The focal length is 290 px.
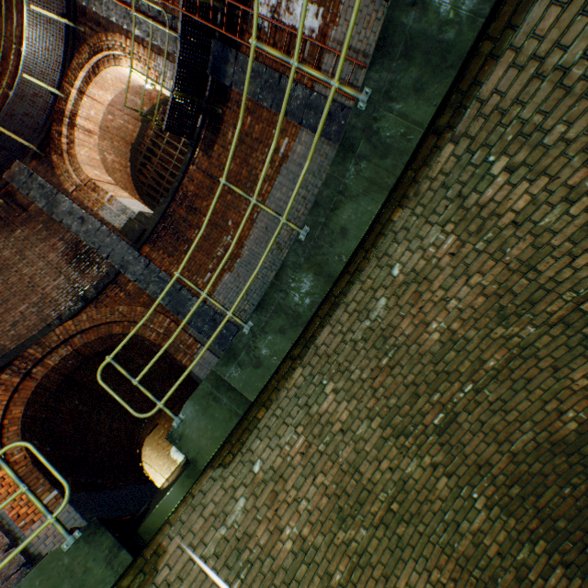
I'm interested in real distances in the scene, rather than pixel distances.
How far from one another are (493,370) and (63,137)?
40.1 ft

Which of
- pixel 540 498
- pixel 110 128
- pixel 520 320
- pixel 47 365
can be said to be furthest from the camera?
pixel 110 128

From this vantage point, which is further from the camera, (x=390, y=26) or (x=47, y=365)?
(x=47, y=365)

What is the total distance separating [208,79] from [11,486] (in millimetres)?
9386

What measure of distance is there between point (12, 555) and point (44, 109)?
11175 mm

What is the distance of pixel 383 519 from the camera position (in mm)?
3625

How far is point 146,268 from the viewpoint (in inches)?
310

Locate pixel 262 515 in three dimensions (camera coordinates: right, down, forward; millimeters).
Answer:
(-392, 2743, 3635)

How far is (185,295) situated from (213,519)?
5.19 m

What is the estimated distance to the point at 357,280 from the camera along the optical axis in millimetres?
3738

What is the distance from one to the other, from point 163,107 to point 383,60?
11.6 meters

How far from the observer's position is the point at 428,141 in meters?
2.84

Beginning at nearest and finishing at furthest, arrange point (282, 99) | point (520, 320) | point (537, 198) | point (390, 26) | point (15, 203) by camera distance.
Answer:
point (390, 26), point (537, 198), point (520, 320), point (282, 99), point (15, 203)

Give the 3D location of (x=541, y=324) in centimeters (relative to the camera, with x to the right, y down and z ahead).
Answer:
(257, 32, 305)

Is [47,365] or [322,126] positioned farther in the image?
[47,365]

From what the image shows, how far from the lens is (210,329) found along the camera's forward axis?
24.1 feet

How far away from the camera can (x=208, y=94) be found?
279 inches

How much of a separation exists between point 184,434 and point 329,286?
256 cm

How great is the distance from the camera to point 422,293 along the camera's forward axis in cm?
348

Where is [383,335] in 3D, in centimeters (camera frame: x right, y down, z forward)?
(114, 53, 375)

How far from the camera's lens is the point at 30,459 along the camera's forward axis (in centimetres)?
597

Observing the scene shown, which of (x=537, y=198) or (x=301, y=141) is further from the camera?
(x=301, y=141)

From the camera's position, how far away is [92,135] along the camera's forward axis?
9477 millimetres
